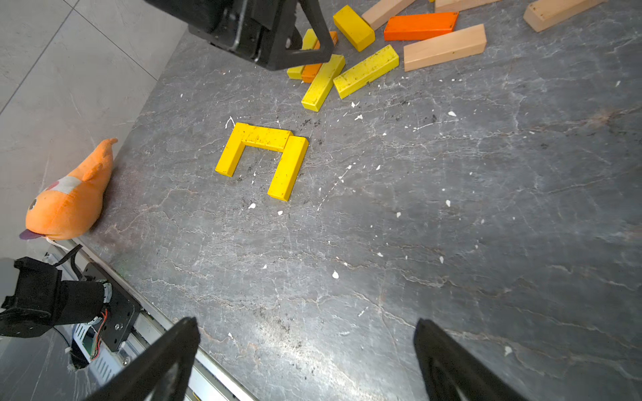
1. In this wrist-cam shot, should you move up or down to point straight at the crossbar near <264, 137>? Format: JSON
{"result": "up"}
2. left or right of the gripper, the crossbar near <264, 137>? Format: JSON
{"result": "left"}
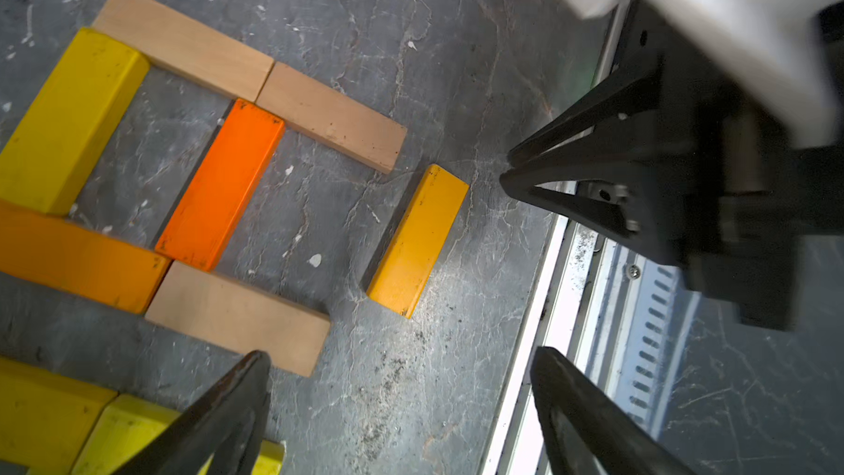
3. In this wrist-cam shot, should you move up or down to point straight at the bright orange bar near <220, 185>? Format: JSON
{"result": "up"}
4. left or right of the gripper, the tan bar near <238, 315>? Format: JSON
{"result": "left"}
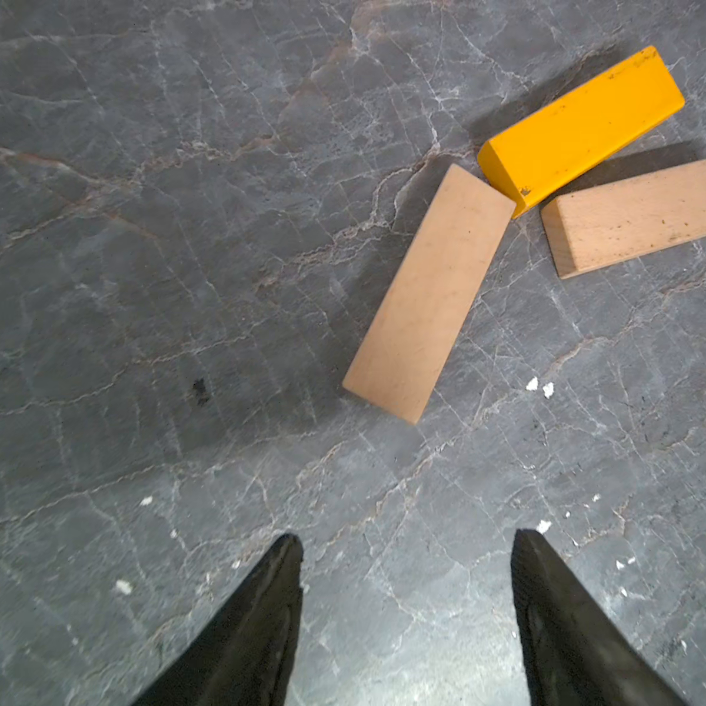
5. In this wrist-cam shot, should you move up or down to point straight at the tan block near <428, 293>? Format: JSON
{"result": "up"}
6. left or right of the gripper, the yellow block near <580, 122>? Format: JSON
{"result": "right"}
